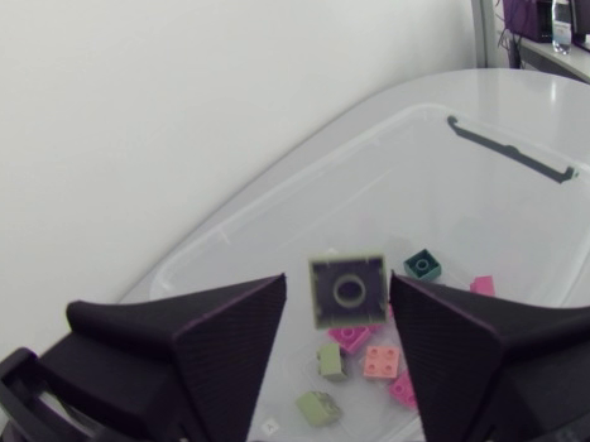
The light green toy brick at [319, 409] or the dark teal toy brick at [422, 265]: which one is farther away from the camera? The dark teal toy brick.
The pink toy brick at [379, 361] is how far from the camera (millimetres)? 240 mm.
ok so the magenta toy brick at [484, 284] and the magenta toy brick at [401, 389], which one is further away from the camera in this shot The magenta toy brick at [484, 284].
